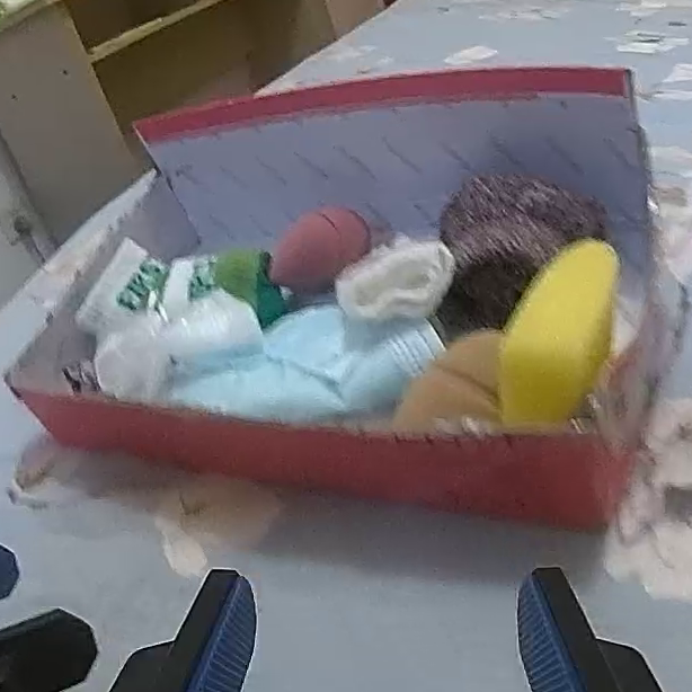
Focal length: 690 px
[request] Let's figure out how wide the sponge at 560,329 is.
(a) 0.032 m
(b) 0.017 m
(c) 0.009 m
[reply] a
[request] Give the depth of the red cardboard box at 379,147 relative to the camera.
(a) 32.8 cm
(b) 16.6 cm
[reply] a
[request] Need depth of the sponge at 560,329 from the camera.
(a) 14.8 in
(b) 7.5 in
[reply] b
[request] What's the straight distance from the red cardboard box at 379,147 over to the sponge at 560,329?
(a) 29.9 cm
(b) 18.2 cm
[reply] b
